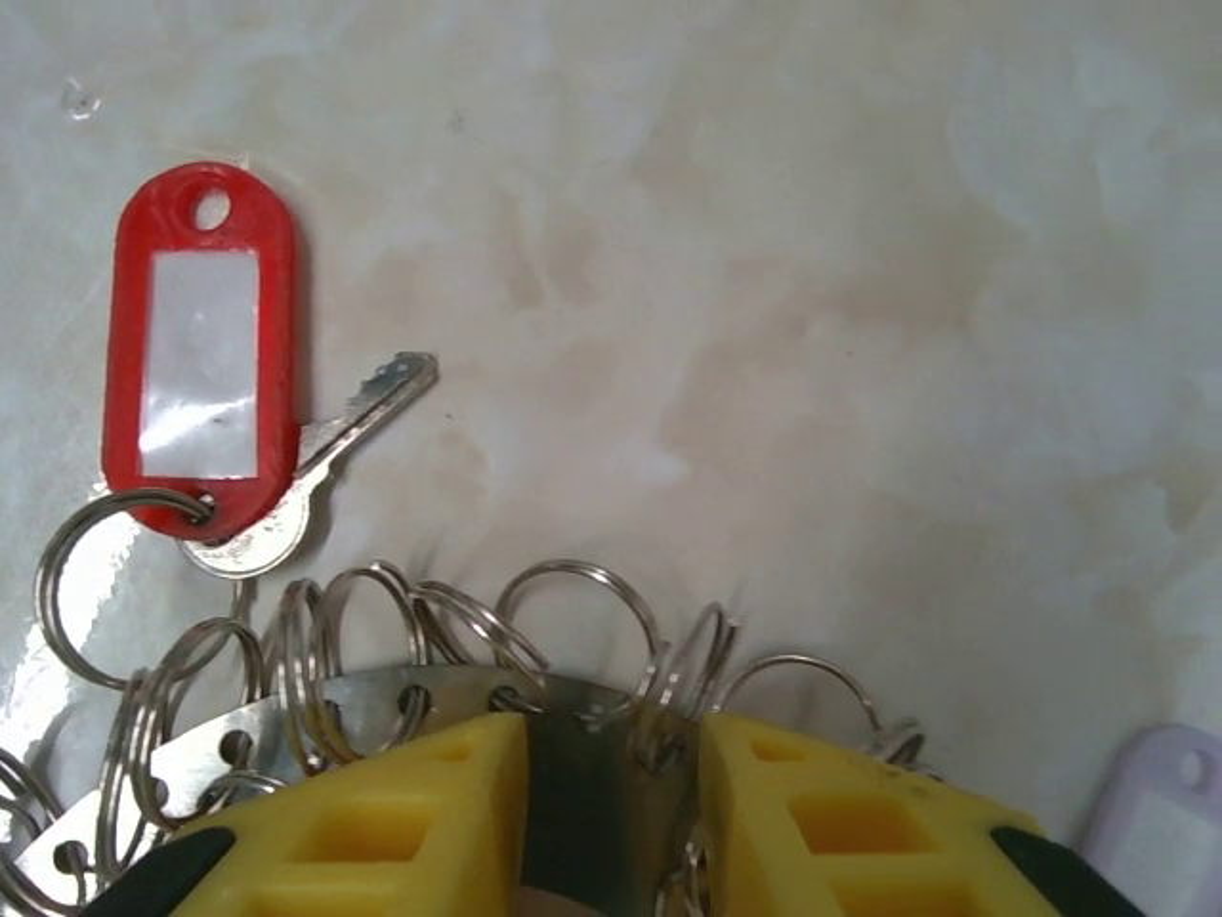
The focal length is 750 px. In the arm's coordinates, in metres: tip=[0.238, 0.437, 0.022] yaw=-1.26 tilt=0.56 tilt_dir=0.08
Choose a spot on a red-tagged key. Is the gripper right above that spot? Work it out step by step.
Red-tagged key: at (201, 425)
Where the gripper would land: (607, 734)
Gap right in the picture ≈ -0.053 m
Gap up in the picture ≈ 0.041 m
Picture right, in the arm's axes = (cos(yaw), sin(yaw)) = (cos(-1.26), sin(-1.26)) = (0.306, -0.952)
Picture up, in the arm's axes = (-sin(yaw), cos(yaw)) = (0.952, 0.306)
Move = gap right * picture right + gap up * picture up = -0.053 * (0.306, -0.952) + 0.041 * (0.952, 0.306) = (0.023, 0.063) m
Target = tip + move = (0.238, 0.437) + (0.023, 0.063) = (0.261, 0.500) m
Distance to move = sqrt(0.023^2 + 0.063^2) = 0.067 m
Lined up (within 0.02 m)? 0.067 >= 0.02, so no
